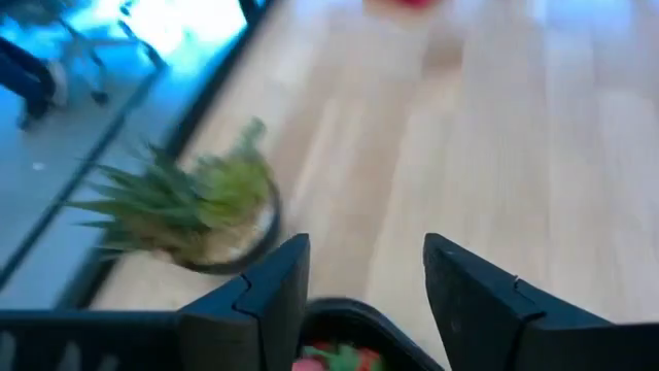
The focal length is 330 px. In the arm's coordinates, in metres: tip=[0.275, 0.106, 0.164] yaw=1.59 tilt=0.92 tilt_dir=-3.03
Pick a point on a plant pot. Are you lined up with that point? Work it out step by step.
Plant pot: at (234, 264)
Going straight down, the gripper lands at: (374, 326)
Offset right in the image ~ -0.106 m
Offset up in the image ~ 0.048 m
Image right, in the arm's axes = (cos(yaw), sin(yaw)) = (cos(1.59), sin(1.59)) = (-0.019, 1.000)
Image up, in the arm's axes = (-sin(yaw), cos(yaw)) = (-1.000, -0.019)
Move = offset right * image right + offset up * image up = -0.106 * (-0.019, 1.000) + 0.048 * (-1.000, -0.019) = (-0.046, -0.107) m
Target = tip + move = (0.275, 0.106) + (-0.046, -0.107) = (0.229, -0.001) m
Length of the move = sqrt((-0.046)**2 + (-0.107)**2) = 0.116 m
Lined up (within 0.02 m)? 0.116 >= 0.02, so no
